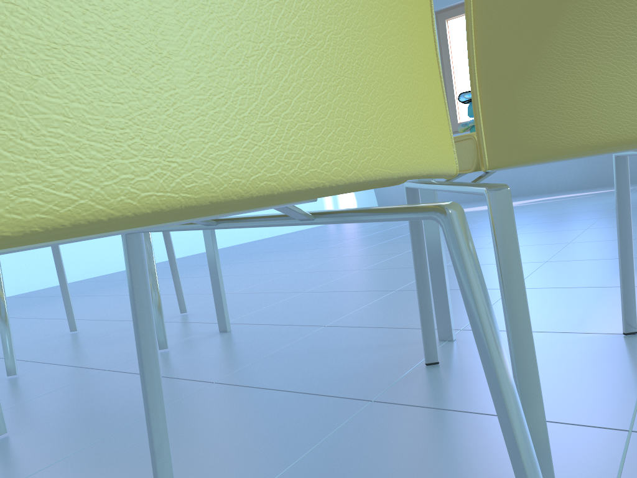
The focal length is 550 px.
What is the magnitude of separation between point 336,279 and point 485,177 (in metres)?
1.43

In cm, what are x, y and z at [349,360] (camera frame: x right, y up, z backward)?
(6, -24, -108)

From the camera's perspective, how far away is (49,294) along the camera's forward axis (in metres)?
2.95

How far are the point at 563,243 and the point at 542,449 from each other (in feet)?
5.77

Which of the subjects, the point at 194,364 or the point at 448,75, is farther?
the point at 448,75

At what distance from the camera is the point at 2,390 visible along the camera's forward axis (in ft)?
4.03

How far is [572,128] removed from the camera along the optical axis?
53 cm

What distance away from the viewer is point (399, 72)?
281 mm

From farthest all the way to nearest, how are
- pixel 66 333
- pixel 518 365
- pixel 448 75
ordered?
pixel 448 75 → pixel 66 333 → pixel 518 365

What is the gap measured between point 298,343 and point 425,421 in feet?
1.73

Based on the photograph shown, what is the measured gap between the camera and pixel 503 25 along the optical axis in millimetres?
532

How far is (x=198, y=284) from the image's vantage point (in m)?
2.50

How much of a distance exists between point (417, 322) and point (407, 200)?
1.46 feet

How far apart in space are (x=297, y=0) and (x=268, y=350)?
1.08 m

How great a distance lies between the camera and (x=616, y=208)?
951mm

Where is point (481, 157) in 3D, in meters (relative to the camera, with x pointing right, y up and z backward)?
(0.17, 0.08, -0.56)

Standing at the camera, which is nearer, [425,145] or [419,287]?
[425,145]

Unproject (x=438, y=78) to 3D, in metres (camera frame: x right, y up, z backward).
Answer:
(0.08, 0.10, -0.35)

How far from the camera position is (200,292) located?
7.38 ft

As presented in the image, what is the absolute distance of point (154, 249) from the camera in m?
3.93

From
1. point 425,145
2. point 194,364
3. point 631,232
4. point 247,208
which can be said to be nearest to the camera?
point 247,208

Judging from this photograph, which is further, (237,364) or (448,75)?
(448,75)

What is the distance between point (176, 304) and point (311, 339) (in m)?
0.91
